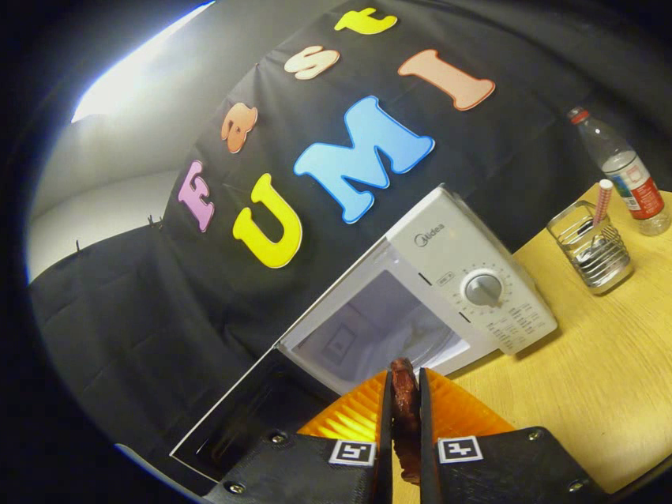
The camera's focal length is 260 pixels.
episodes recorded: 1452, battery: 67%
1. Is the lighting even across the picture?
No, there is a very bright glare at the upper left while the corners are dark.
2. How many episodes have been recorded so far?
1452 episodes have been recorded so far.
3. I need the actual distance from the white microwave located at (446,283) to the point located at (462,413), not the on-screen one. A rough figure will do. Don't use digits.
eighteen centimetres
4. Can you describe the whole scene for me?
A white Midea microwave with its door open sits on a light wooden table, with a glass and a plastic bottle to its right. Behind it hangs a black cloth decorated with colorful letters spelling "Fast UMI". In the foreground, a gripper holds a dark reddish-brown object between its fingers.
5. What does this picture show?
It shows a gripper holding a reddish-brown item in front of an open white microwave on a wooden table, with colorful letters on a black cloth behind.
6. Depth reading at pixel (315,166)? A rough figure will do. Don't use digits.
seventy-eight centimetres
